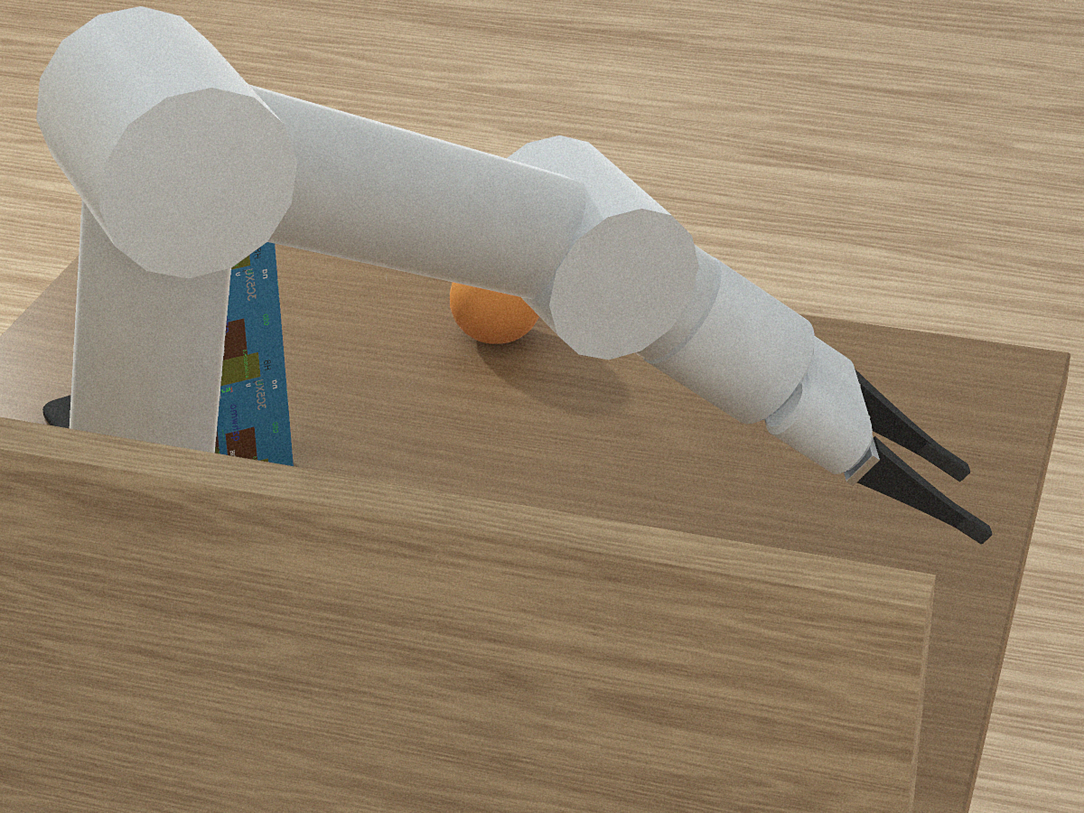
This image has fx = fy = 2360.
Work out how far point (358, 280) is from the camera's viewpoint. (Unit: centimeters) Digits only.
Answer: 190
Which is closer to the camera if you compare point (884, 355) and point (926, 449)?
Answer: point (926, 449)
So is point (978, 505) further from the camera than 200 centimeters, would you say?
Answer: No
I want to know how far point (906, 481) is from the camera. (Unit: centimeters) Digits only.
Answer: 142
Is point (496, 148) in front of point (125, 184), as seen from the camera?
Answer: No
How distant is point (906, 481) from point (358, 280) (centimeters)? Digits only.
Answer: 62
